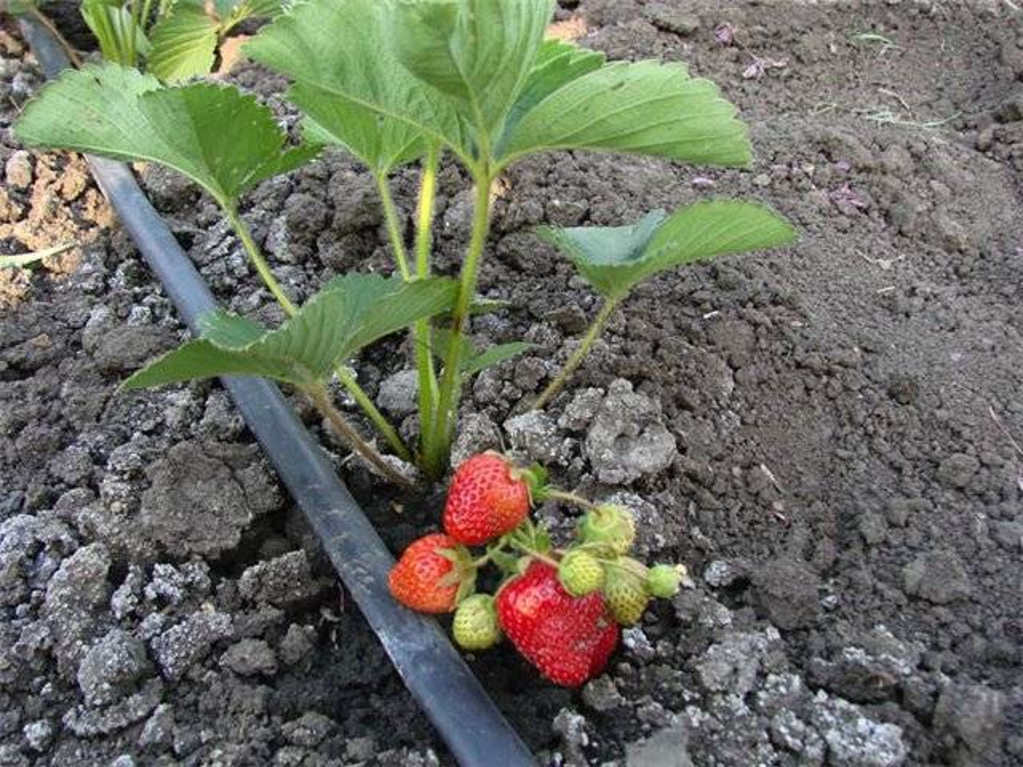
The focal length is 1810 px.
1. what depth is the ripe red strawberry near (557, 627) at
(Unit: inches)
19.0
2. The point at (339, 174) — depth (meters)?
0.680
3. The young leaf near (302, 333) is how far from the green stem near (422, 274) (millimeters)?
86
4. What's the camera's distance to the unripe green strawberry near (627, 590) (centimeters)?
48.7
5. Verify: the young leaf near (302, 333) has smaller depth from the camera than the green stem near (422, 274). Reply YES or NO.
YES.
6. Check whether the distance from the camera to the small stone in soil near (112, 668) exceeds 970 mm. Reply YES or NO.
NO.
